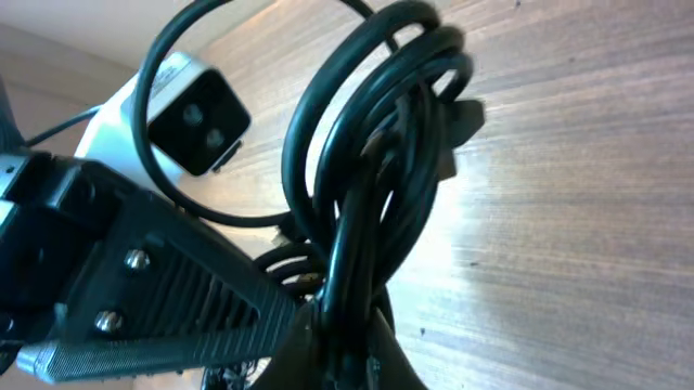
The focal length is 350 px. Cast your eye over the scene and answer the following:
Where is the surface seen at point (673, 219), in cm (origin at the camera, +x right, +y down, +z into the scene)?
(21.5, 1.6, 22.7)

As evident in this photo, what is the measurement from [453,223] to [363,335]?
0.262 meters

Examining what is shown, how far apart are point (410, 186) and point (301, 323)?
47 mm

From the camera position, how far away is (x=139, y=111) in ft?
0.433

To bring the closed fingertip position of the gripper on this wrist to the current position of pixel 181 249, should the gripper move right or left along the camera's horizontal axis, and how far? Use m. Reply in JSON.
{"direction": "left", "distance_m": 0.055}

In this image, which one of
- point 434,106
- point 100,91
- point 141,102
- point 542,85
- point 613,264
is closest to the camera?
point 434,106

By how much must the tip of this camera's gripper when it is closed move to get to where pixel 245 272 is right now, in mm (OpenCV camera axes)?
(-33, -9, 23)

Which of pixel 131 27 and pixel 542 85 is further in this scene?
pixel 131 27

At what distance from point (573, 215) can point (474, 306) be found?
0.361 feet

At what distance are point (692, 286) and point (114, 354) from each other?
1.017 ft

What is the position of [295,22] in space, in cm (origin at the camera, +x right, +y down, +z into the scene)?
(-7.2, -25.7, 52.3)

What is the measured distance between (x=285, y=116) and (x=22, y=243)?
1.400ft

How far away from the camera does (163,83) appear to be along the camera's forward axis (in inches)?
5.88

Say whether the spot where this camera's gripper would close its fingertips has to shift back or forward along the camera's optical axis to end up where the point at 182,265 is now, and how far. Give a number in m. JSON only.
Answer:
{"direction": "forward", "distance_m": 0.024}

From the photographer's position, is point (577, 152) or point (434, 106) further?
point (577, 152)

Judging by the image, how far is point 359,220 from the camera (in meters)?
0.091

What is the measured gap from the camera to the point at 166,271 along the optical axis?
0.384 feet

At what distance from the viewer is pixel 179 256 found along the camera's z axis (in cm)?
11.9

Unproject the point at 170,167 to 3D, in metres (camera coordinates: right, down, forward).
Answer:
(-0.079, -0.012, 0.160)

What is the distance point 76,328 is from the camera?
0.353 feet

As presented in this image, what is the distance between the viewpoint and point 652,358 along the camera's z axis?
22.8cm

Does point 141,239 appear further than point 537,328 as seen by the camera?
No

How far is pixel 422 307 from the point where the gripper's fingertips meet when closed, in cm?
26.8

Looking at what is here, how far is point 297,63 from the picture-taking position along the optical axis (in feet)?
1.669

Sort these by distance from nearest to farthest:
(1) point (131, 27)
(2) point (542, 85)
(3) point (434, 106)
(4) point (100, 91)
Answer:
1. (3) point (434, 106)
2. (2) point (542, 85)
3. (1) point (131, 27)
4. (4) point (100, 91)

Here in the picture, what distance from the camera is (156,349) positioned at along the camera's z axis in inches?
4.30

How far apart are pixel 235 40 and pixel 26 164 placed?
0.600 meters
